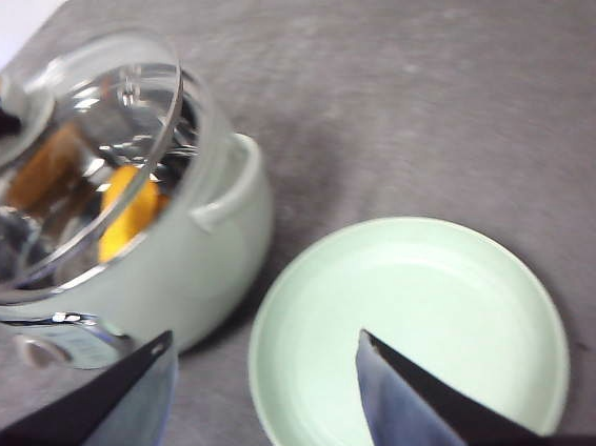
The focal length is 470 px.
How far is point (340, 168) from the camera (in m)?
0.45
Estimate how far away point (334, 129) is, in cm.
47.7
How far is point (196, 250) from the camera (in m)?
0.32
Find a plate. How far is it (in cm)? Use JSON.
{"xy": [418, 337], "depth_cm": 32.7}
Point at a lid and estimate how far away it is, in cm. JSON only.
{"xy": [59, 158], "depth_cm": 42.0}
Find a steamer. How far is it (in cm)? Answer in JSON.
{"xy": [217, 262], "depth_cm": 34.2}
